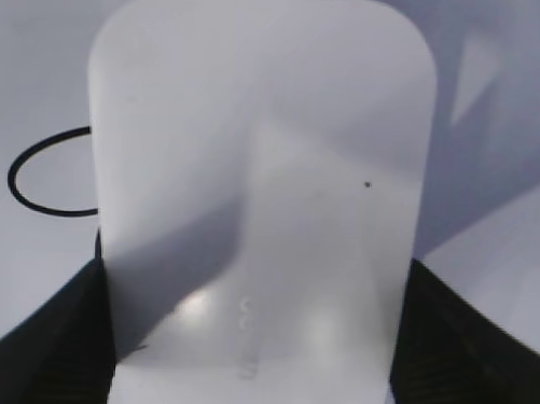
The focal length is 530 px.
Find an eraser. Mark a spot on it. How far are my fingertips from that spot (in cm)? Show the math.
Where the fingertips would meet: pixel (250, 289), depth ≈ 12.1 cm
Eraser: pixel (259, 187), depth ≈ 10.4 cm
Forward = object depth − fingertip depth = 10.4 − 12.1 = -1.7 cm
Right of the fingertips ≈ 0.2 cm
Down from the fingertips ≈ -2.4 cm
Distance = √(forward² + right² + down²) = √((-1.7)² + 0.2² + (-2.4)²) = 2.9 cm
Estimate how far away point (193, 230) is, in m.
0.107
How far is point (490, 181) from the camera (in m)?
0.133
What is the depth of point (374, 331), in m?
0.113
